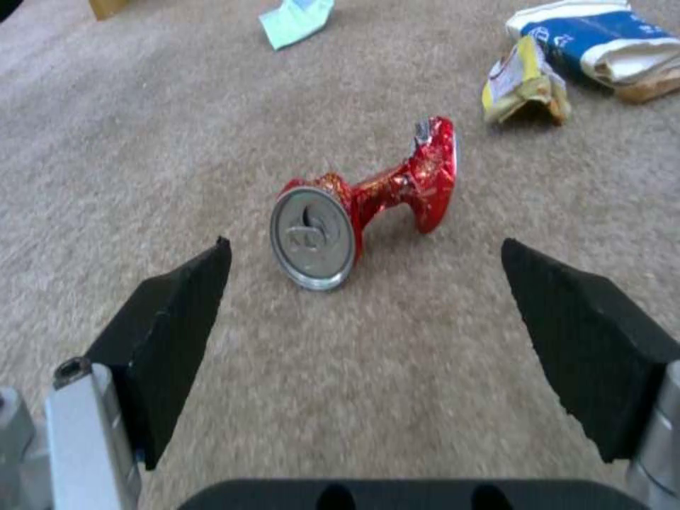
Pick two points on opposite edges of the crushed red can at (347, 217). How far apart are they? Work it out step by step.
Real size: about 11.9 cm
Edge pixels: (274, 251), (456, 168)
Size in the image = sqrt((456 - 274)^2 + (251 - 168)^2) = 200 px
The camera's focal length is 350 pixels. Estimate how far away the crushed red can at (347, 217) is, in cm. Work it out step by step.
Distance = focal length * real size / size in the image = 350 * 11.9 / 200 = 20.8 cm
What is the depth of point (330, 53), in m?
0.446
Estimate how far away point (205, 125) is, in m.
0.384
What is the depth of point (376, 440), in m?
0.170
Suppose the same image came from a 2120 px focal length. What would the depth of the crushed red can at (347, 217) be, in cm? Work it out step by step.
Distance = focal length * real size / size in the image = 2120 * 11.9 / 200 = 126.1 cm
